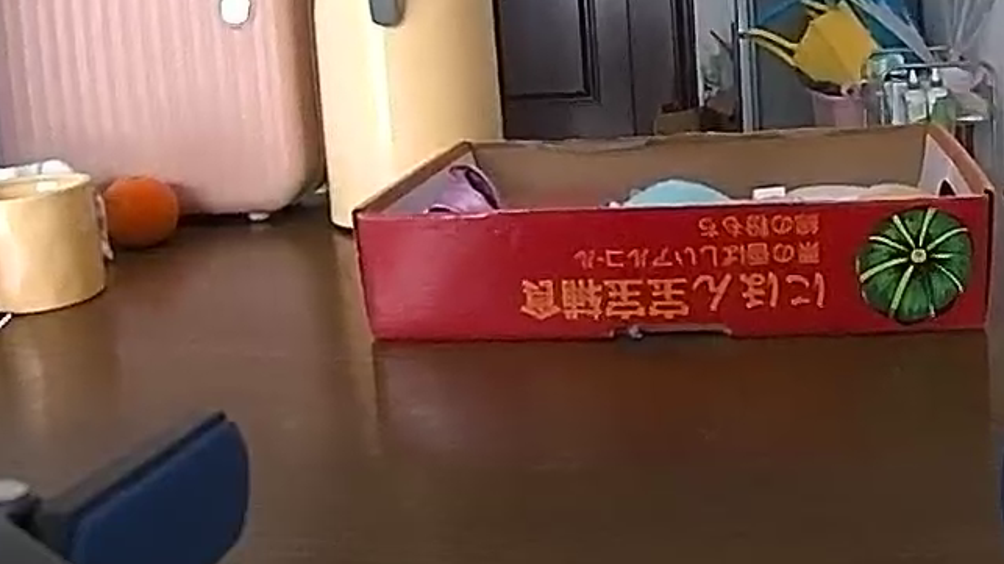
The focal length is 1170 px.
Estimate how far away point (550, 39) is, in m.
5.17
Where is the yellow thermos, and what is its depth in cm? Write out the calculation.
Pixel: (402, 38)
Edges: (314, 25), (493, 10)
Span in the image = sqrt((493 - 314)**2 + (25 - 10)**2) = 180 px
Actual span ~ 13.5 cm
Distance from the camera = focal length * actual span / span in the image = 1170 * 13.5 / 180 = 87.8 cm
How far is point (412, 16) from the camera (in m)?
0.83
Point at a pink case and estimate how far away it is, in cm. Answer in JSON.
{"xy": [152, 61], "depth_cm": 88.4}
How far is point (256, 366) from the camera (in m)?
0.57
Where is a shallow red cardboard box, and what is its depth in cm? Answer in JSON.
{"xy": [675, 272], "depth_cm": 57.3}
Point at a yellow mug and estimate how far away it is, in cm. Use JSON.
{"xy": [27, 246], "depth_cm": 66.7}
